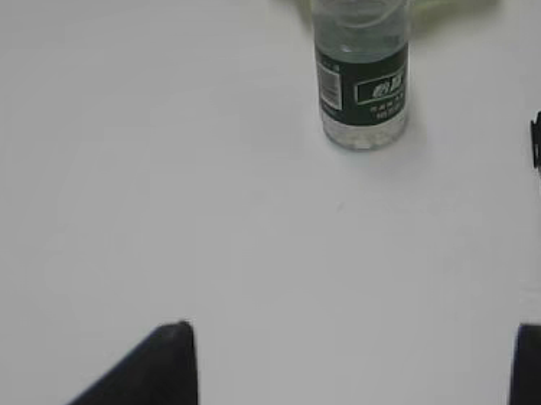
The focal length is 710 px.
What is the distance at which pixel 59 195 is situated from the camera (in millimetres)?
483

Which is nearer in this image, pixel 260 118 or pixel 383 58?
pixel 383 58

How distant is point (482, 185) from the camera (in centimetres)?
44.2

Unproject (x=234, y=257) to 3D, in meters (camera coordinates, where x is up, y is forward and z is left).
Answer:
(-0.033, 0.432, 0.021)

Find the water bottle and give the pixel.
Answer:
[359, 18]

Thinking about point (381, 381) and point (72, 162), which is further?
point (72, 162)

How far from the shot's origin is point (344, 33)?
1.325 ft

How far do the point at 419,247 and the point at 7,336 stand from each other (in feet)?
0.786

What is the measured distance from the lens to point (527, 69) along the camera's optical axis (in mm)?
503

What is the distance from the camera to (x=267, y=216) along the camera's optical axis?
0.448 metres

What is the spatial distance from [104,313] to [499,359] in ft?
0.726

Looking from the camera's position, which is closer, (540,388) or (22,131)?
(540,388)

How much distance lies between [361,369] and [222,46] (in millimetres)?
295

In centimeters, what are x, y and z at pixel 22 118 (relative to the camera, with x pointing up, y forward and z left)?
(6.1, 53.5, 17.9)

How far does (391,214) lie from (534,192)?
9.1 centimetres

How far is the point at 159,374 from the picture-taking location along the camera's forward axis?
3.99 inches

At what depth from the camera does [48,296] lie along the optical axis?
1.417 feet

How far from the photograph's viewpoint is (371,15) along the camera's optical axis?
0.396m
